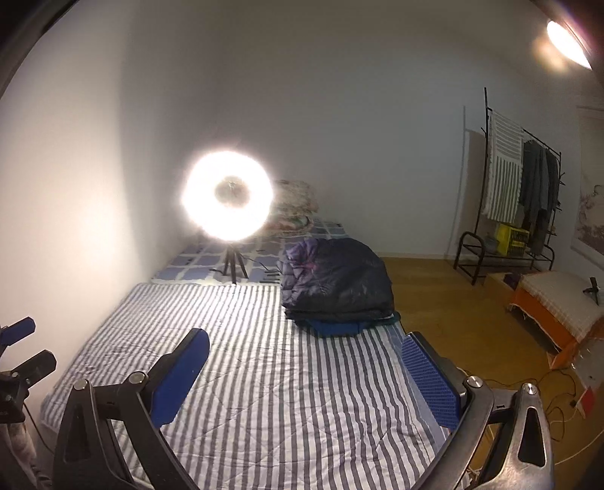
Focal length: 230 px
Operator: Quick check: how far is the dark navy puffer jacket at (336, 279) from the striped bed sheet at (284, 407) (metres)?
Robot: about 0.355 metres
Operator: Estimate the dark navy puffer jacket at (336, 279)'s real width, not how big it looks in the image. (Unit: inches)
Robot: about 12.0 inches
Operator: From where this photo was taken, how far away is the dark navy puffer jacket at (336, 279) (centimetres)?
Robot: about 62.3 centimetres
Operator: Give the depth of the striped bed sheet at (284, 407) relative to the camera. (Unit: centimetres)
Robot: about 40.9 centimetres
